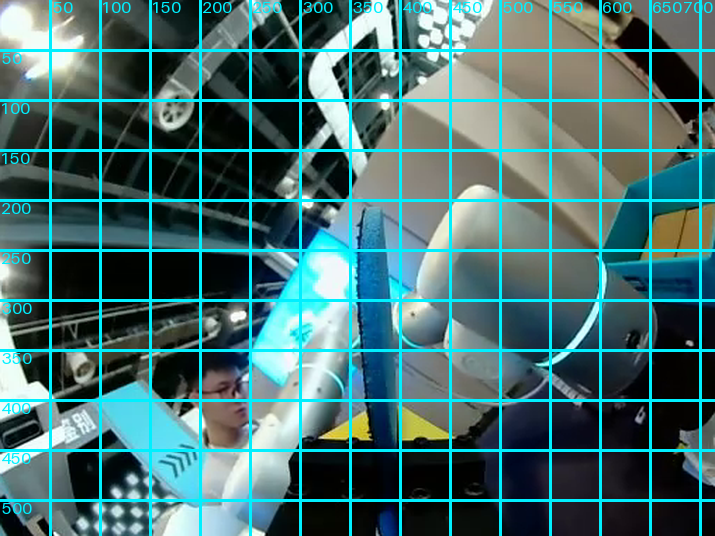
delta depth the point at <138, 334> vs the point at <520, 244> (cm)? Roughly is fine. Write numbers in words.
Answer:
Five hundred ninety-five centimetres
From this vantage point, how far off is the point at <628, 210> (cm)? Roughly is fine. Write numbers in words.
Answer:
Fifty-four centimetres
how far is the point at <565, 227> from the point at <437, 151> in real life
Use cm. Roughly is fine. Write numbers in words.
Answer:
Eighty-nine centimetres
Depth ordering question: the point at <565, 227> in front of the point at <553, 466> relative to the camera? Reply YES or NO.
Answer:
NO
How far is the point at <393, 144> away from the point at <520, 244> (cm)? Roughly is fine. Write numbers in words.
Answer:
One hundred seventy-three centimetres
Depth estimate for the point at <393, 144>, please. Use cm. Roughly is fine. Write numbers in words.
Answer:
One hundred seventy-one centimetres
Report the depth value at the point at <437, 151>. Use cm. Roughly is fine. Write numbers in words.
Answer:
One hundred sixty-one centimetres
